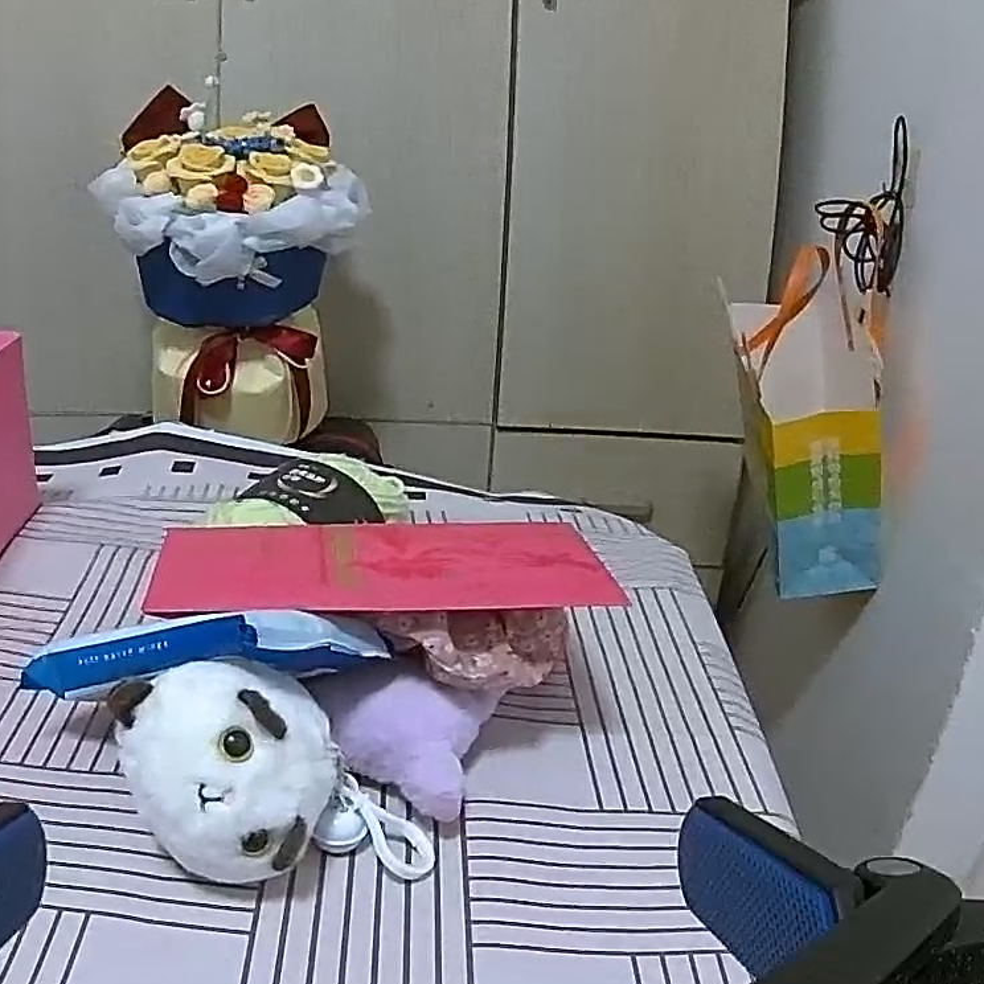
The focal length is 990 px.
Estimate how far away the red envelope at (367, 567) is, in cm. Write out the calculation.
Real span ≈ 17.5 cm
Opposite edges: (154, 572), (601, 563)
Apparent span = √((601 - 154)² + (572 - 563)²) = 447 px
Distance from the camera = focal length × real span / apparent span = 990 × 17.5 / 447 = 38.8 cm
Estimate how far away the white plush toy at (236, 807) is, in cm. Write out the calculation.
Real span ≈ 6.5 cm
Opposite edges: (174, 859), (330, 731)
Apparent span = √((330 - 174)² + (859 - 731)²) = 202 px
Distance from the camera = focal length × real span / apparent span = 990 × 6.5 / 202 = 31.9 cm
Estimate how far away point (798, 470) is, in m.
0.792
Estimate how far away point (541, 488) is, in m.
1.291
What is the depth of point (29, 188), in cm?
112.0
